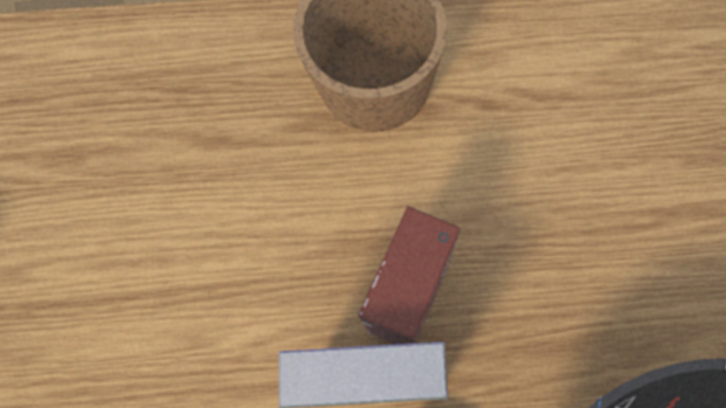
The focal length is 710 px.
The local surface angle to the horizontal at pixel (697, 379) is 69 deg.
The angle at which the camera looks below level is 75 deg.
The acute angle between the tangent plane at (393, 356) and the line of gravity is 90 deg.
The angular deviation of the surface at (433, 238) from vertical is 90 deg.
